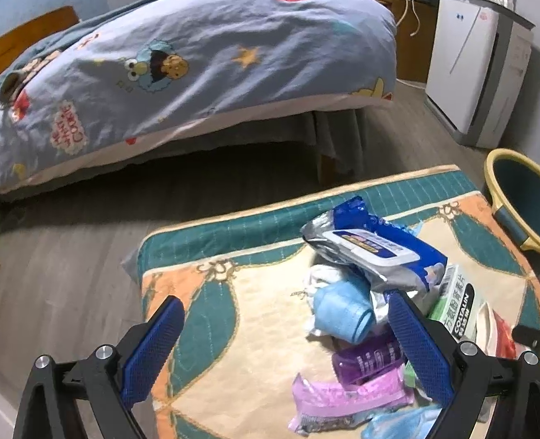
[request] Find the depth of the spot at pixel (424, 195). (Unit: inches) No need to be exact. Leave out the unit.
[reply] 13
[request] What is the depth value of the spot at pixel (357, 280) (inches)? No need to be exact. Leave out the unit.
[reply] 9
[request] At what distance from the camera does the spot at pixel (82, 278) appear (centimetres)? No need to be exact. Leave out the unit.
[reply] 58
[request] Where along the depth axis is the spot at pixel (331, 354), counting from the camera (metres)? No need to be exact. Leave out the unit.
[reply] 0.22
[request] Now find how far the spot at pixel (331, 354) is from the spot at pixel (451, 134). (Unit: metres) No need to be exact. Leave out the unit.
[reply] 1.01
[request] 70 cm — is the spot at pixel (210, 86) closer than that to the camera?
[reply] yes
